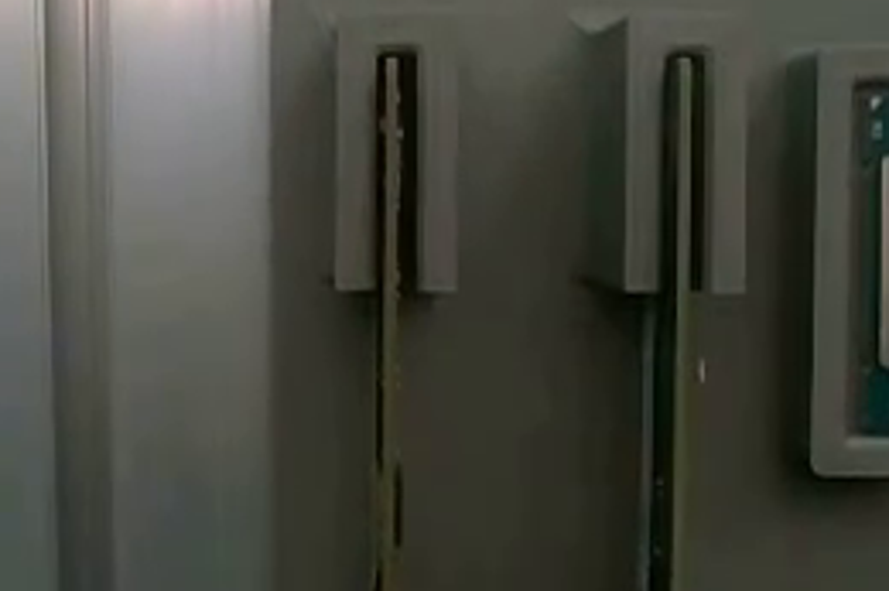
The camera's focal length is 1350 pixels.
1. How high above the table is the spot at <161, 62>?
It's 0.000 m up.
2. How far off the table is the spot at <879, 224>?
Its height is 0.020 m.
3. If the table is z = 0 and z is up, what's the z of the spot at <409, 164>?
It's 0.028 m up.
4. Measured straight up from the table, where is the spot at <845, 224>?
It's 0.019 m up.
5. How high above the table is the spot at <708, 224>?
It's 0.031 m up.
